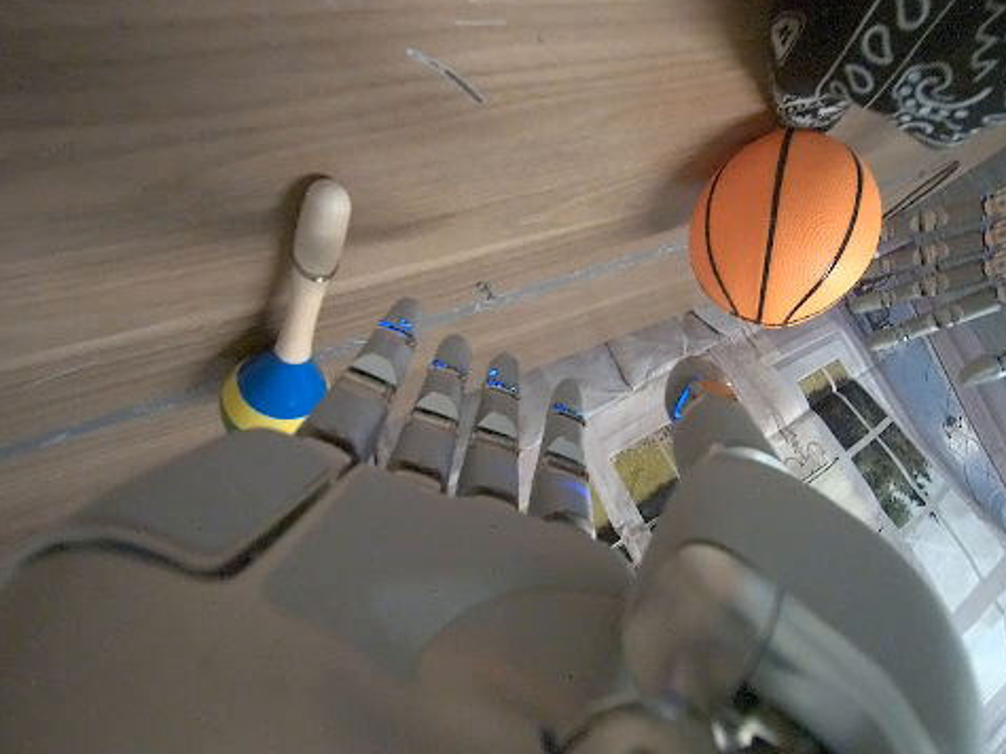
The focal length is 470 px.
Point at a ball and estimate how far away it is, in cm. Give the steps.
Location: (786, 221)
Edge pixels: (723, 166), (846, 289)
Size in the image = √((846 - 723)² + (289 - 166)²) = 174 px
Physical size ≈ 10.0 cm
Distance = focal length · physical size / size in the image = 470 · 10.0 / 174 = 27.0 cm
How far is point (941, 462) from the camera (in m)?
0.824
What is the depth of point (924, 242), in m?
0.393
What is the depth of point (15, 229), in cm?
14.8
